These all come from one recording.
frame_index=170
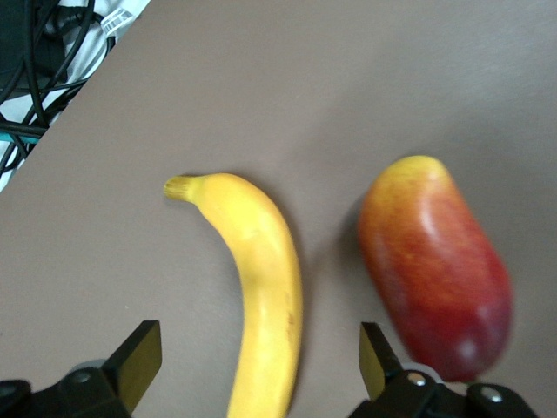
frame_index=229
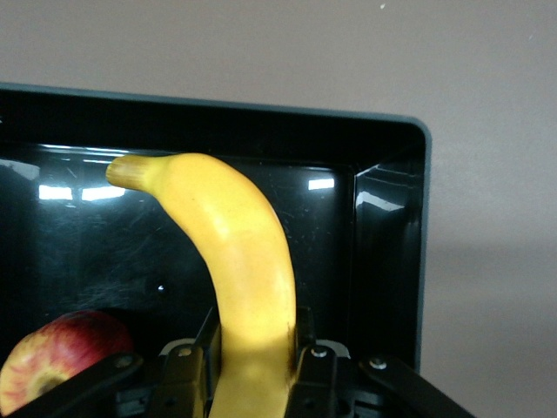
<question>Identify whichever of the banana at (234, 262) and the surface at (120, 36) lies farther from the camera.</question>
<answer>the surface at (120, 36)</answer>
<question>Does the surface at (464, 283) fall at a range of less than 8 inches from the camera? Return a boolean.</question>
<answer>false</answer>
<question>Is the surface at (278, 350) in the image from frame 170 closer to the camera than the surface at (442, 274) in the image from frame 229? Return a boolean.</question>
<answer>true</answer>
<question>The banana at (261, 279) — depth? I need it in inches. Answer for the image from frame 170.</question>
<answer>8 inches</answer>
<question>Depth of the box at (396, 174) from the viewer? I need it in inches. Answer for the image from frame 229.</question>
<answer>8 inches</answer>
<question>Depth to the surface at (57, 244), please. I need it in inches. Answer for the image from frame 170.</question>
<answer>10 inches</answer>
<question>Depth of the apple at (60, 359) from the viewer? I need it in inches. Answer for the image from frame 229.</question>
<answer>8 inches</answer>
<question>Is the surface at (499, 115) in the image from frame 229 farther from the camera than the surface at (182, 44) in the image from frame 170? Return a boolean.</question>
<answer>true</answer>
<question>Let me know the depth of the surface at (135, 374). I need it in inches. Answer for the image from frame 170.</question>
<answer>5 inches</answer>
